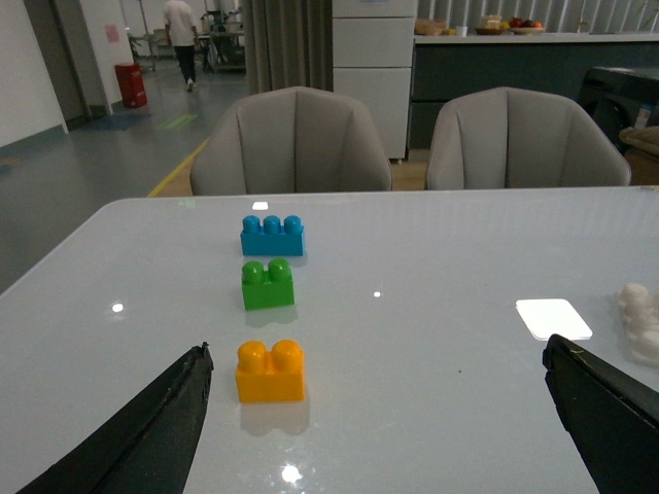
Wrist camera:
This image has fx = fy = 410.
> What's the planar correction from the current tool axis to the yellow block at (x=270, y=372)? Measure in centimetres. Round it. Number only. Positive means right and up.
[-6, -21]
> Forward distance along the gripper's pointing direction, fingertips to the yellow block at (x=270, y=372)? Measure in centimetres. Round it. Number only.
20
